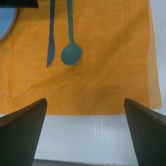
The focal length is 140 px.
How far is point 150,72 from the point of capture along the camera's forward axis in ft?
0.783

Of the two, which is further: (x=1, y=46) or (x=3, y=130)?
(x=1, y=46)

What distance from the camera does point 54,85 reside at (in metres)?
0.273

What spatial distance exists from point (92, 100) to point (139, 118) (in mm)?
154

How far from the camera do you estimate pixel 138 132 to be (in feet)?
0.353

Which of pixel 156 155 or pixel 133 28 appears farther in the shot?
pixel 133 28

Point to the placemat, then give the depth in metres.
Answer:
(95,69), 0.255 metres

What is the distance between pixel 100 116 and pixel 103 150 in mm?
69

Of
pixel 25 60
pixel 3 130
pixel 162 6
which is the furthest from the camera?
pixel 25 60

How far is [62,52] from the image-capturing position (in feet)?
0.877

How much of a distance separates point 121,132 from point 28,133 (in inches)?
7.70

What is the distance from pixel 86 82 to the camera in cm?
25.9

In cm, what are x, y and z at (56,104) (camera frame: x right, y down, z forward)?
(-5.3, 4.4, 27.3)

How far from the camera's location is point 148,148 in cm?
9.1

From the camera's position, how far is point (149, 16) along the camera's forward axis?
0.231 meters

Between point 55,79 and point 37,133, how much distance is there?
15.8 centimetres

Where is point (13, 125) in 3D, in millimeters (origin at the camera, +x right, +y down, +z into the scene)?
(-43, 27, 85)

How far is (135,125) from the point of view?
11.6 centimetres
